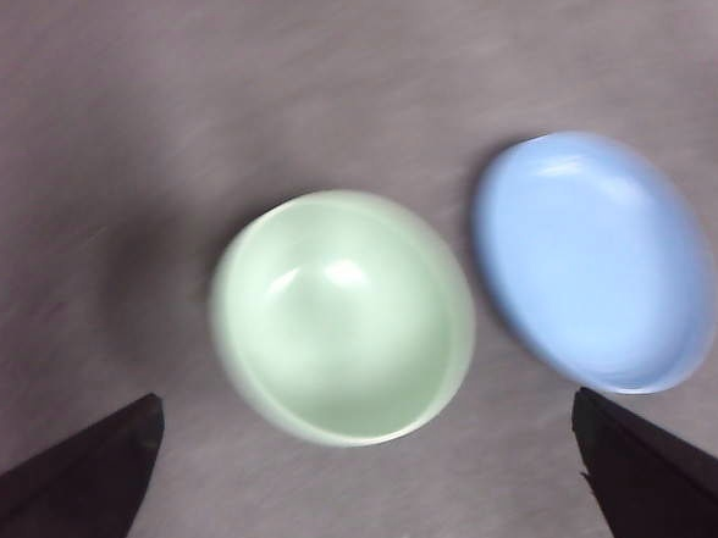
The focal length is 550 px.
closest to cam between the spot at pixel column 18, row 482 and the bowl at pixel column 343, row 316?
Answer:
spot at pixel column 18, row 482
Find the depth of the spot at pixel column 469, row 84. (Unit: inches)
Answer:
17.7
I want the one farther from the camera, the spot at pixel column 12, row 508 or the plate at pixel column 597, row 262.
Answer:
plate at pixel column 597, row 262
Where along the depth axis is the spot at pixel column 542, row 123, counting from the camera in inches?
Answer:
18.1
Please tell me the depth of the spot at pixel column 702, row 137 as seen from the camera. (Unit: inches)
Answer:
20.8
